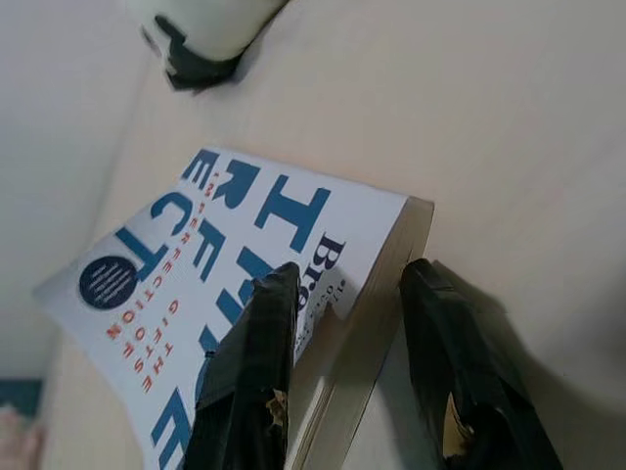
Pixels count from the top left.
distance the point at (331, 444) to the cover seen at (196, 263) ... 111 mm
the point at (331, 444) depth (from camera) ... 101 mm
real distance the point at (253, 57) to the point at (567, 402) ... 257 mm
the cover seen at (196, 263) range from camera ... 186 mm
farther from viewpoint the point at (299, 211) vs the point at (89, 317) ... the point at (89, 317)
dist the point at (302, 365) to the point at (299, 211) ... 56 mm
the point at (302, 365) depth from viewpoint ... 102 mm
